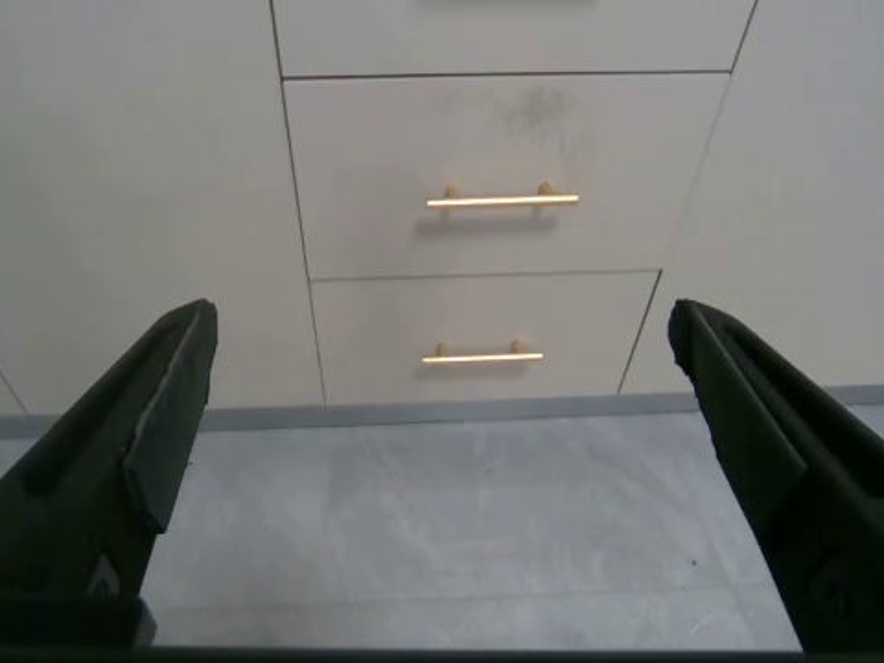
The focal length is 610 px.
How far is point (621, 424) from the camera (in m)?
0.87
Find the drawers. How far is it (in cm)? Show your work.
Pixel: (501, 174)
Edges: (298, 181), (692, 169)
Span in the image = √((692 − 298)² + (181 − 169)²) = 394 px
Real span ≈ 42.4 cm
Depth = focal length × real span ÷ span in the image = 610 × 42.4 ÷ 394 = 65.6 cm
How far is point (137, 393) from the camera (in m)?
0.09
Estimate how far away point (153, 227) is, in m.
0.65
